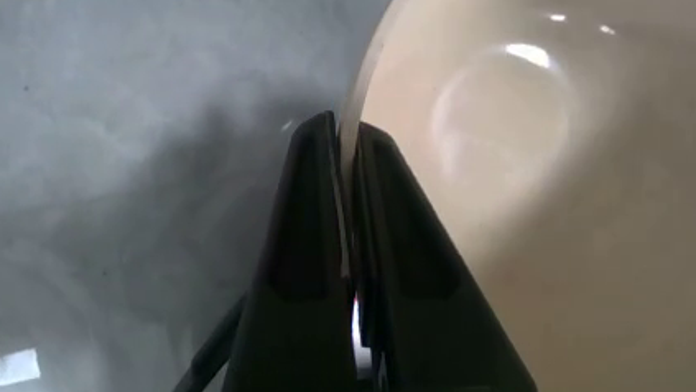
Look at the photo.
At what distance from the camera does the surface at (657, 40) appear?
[A] 6.5 inches
[B] 4.3 inches

A

From where this photo was taken, how far away is the surface at (241, 45)?
[A] 23.3 inches
[B] 33.1 inches

A

Depth reading at the surface at (124, 303)?
[A] 52.6 inches
[B] 25.6 inches
[C] 108.1 inches
[D] 221.9 inches

B

Find the depth of the surface at (686, 144).
[A] 10.2 inches
[B] 6.9 inches

B

Give the depth of the surface at (4, 98) relative to the camera.
[A] 33.4 inches
[B] 21.6 inches

B

Please tell me whether the surface at (614, 200) or the surface at (269, 112) is farther from the camera.
[A] the surface at (269, 112)
[B] the surface at (614, 200)

A

